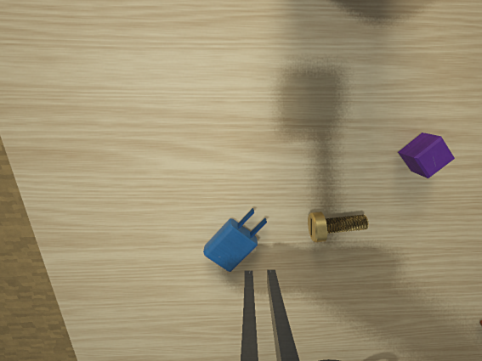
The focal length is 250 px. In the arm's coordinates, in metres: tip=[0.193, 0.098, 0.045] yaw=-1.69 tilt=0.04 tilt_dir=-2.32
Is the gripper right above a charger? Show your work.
Charger: at (232, 243)
Where the gripper would land: (255, 243)
Error right in the image ≈ -0.017 m
Error up in the image ≈ 0.011 m
Image right, in the arm's axes = (cos(yaw), sin(yaw)) = (cos(-1.69), sin(-1.69)) = (-0.119, -0.993)
Image up, in the arm's axes = (-sin(yaw), cos(yaw)) = (0.993, -0.119)
Move = error right × image right + error up × image up = -0.017 × (-0.119, -0.993) + 0.011 × (0.993, -0.119) = (0.013, 0.016) m
Goal = tip + move = (0.193, 0.098) + (0.013, 0.016) = (0.206, 0.114) m
Distance to move = √(0.013² + 0.016²) = 0.021 m
Lined up (within 0.02 m)? 0.021 ≥ 0.02, so no
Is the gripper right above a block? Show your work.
Block: at (426, 155)
Where the gripper would land: (255, 243)
Error right in the image ≈ 0.113 m
Error up in the image ≈ 0.074 m
Image right, in the arm's axes = (cos(yaw), sin(yaw)) = (cos(-1.69), sin(-1.69)) = (-0.119, -0.993)
Image up, in the arm's axes = (-sin(yaw), cos(yaw)) = (0.993, -0.119)
Move = error right × image right + error up × image up = 0.113 × (-0.119, -0.993) + 0.074 × (0.993, -0.119) = (0.060, -0.121) m
Goal = tip + move = (0.193, 0.098) + (0.060, -0.121) = (0.253, -0.023) m
Distance to move = √(0.060² + (-0.121)²) = 0.135 m
Lined up (within 0.02 m)? 0.135 ≥ 0.02, so no
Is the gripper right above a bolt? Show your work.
Bolt: at (333, 225)
Where the gripper would land: (255, 243)
Error right in the image ≈ 0.058 m
Error up in the image ≈ 0.022 m
Image right, in the arm's axes = (cos(yaw), sin(yaw)) = (cos(-1.69), sin(-1.69)) = (-0.119, -0.993)
Image up, in the arm's axes = (-sin(yaw), cos(yaw)) = (0.993, -0.119)
Move = error right × image right + error up × image up = 0.058 × (-0.119, -0.993) + 0.022 × (0.993, -0.119) = (0.015, -0.060) m
Goal = tip + move = (0.193, 0.098) + (0.015, -0.060) = (0.208, 0.038) m
Distance to move = √(0.015² + (-0.060)²) = 0.062 m
Lined up (within 0.02 m)? 0.062 ≥ 0.02, so no
